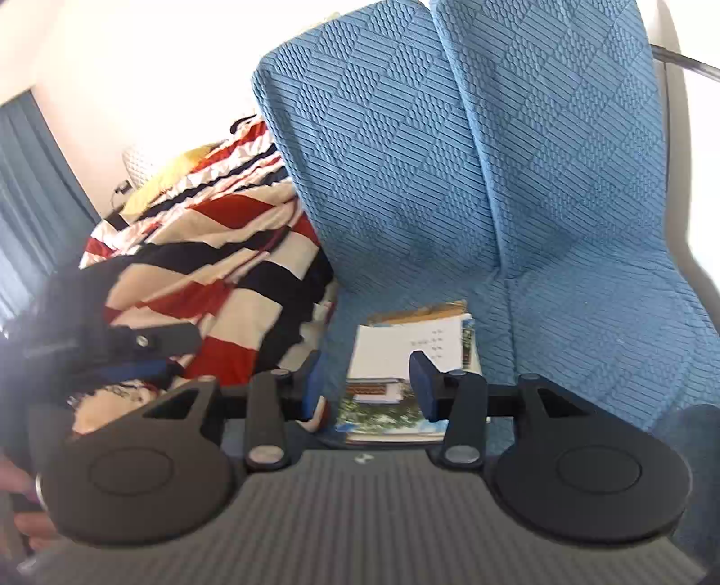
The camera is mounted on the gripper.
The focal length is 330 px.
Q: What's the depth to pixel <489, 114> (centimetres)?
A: Around 43.1 cm.
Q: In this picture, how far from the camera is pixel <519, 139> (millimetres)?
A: The depth is 446 mm.
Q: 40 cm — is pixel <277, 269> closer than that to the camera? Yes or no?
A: No
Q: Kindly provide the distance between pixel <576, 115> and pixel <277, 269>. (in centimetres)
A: Best guess: 60.5 cm.
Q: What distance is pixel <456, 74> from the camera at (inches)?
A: The camera is 16.1 in from pixel <456, 74>.
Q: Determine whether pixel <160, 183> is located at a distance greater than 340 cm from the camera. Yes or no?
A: No
